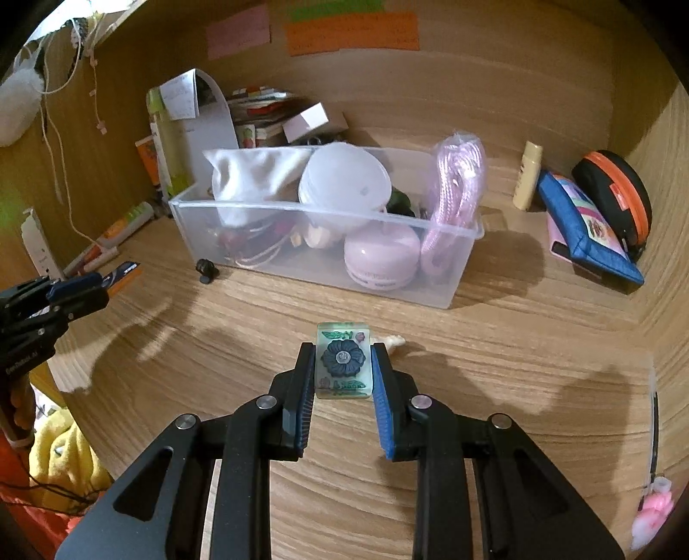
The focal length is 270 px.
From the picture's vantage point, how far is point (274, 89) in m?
0.32

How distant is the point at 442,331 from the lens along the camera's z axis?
180 millimetres

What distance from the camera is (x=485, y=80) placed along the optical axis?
0.24m

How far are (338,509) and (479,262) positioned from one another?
0.23 meters

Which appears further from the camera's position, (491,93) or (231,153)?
(491,93)

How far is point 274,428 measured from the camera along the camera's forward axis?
0.07 metres

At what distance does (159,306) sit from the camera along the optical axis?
21.3cm

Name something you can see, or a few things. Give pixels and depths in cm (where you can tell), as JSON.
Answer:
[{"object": "blue zip pouch", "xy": [590, 232]}, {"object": "bin", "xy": [448, 297], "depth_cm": 18.5}, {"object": "pale green mahjong-style tile", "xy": [342, 359], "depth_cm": 11.2}]

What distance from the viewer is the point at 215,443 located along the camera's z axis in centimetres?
6.2

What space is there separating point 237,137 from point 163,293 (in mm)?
247

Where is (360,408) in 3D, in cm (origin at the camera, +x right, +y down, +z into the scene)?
(1.2, 7.1, 14.4)

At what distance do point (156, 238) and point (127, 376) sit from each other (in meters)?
0.23

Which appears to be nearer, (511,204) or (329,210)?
(329,210)

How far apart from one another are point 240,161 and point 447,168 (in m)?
0.17

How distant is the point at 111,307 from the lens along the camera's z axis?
0.21m

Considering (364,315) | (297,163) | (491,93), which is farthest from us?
(491,93)

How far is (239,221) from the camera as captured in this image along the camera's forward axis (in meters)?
0.20

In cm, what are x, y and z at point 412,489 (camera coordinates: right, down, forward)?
(3.8, 10.5, 10.5)
